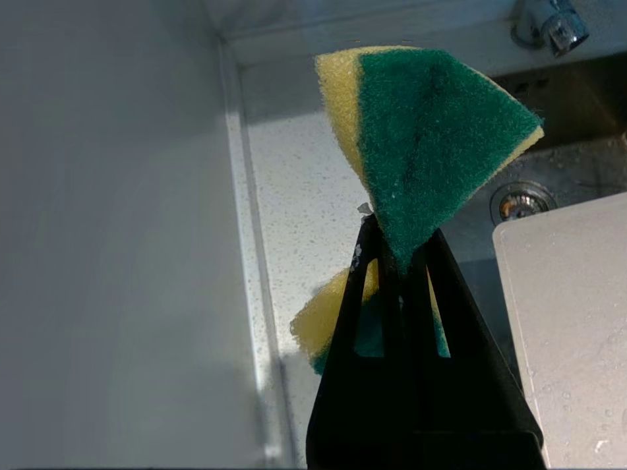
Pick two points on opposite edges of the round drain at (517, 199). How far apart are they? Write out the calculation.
Actual size ≈ 10.9 cm
Edges: (490, 206), (548, 192)
Size in pixels = √((548 - 490)² + (206 - 192)²) = 60 px
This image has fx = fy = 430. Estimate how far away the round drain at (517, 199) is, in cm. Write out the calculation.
Distance from the camera = focal length · actual size / size in pixels = 430 · 10.9 / 60 = 78.1 cm
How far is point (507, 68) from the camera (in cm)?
60.1
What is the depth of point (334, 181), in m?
0.529
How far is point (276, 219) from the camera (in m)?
0.511
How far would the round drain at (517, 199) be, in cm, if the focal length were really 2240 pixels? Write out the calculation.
Distance from the camera = focal length · actual size / size in pixels = 2240 · 10.9 / 60 = 406.9 cm
